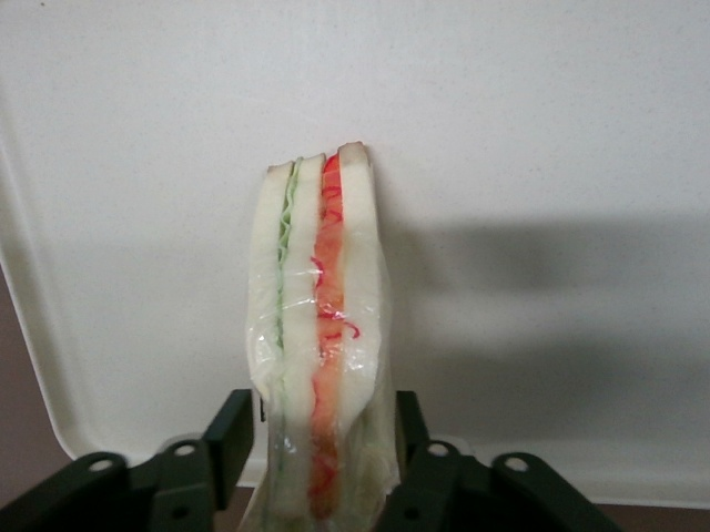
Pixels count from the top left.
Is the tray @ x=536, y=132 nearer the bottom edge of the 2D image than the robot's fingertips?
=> no
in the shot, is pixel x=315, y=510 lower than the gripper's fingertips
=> yes
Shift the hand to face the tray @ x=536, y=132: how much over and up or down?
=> right by 0.086 m / up by 0.106 m
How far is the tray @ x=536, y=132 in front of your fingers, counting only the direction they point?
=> ~0.031 m
